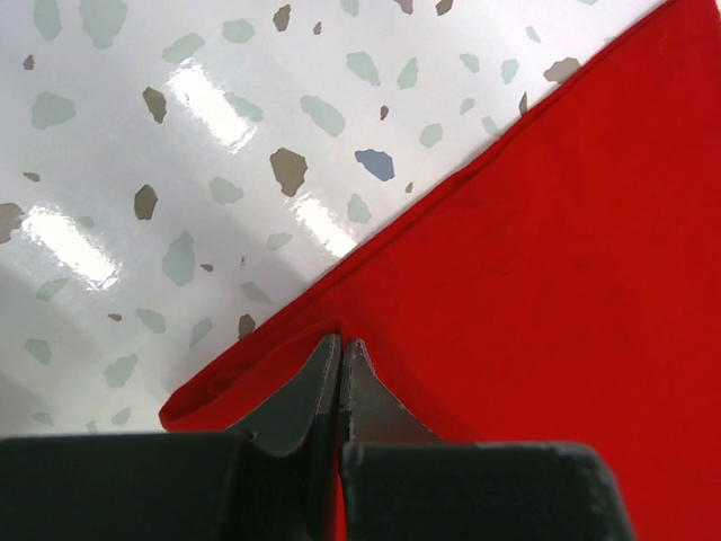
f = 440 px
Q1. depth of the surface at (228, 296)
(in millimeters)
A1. 189

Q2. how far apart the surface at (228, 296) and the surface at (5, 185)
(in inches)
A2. 3.5

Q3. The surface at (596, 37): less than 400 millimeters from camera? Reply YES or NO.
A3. YES

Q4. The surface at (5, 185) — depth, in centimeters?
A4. 16.1

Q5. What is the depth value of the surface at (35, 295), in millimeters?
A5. 170

